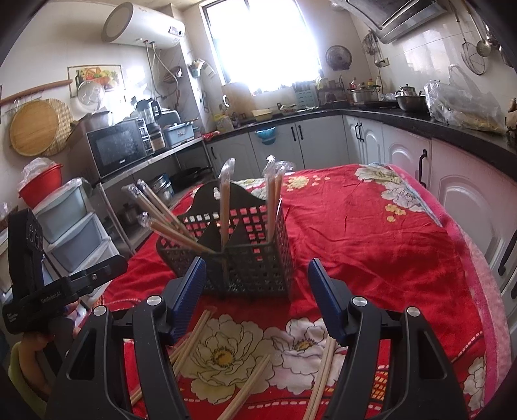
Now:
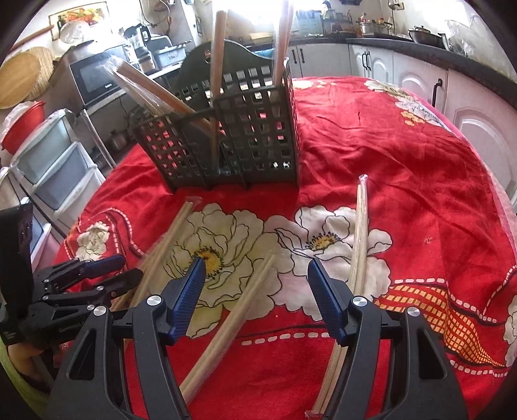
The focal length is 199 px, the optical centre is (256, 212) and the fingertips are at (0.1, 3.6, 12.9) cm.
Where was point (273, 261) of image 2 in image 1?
[269, 358]
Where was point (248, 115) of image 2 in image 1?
[250, 259]
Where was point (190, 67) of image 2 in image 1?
[202, 197]
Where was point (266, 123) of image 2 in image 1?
[263, 264]
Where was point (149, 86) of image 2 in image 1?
[175, 236]
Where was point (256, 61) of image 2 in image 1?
[255, 201]
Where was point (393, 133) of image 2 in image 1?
[372, 241]
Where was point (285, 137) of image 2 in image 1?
[278, 272]
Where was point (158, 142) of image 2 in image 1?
[181, 265]
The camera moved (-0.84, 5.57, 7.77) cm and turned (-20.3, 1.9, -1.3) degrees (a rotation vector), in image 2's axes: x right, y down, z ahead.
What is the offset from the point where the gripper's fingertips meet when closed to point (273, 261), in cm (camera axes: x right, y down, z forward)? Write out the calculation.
Match in image 1: (269, 358)
Lens distortion: too large to triangulate
Estimated depth ≈ 15.2 cm
Right of the camera ≈ 1.3 cm
Down from the camera ≈ 3.9 cm
Offset = (right, down, depth) - fingertips = (1.3, 3.9, 15.2) - (0.1, 3.6, 12.9) = (1.2, 0.3, 2.3) cm
Between the fingers? no
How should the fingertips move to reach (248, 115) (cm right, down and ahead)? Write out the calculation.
Match in image 1: (250, 259)
Lens distortion: too large to triangulate
Estimated depth ≈ 15.6 cm
Right of the camera ≈ -0.7 cm
Down from the camera ≈ -8.3 cm
Offset = (right, down, depth) - fingertips = (-0.7, -8.3, 15.6) - (0.1, 3.6, 12.9) = (-0.8, -11.9, 2.7) cm
Between the fingers? no
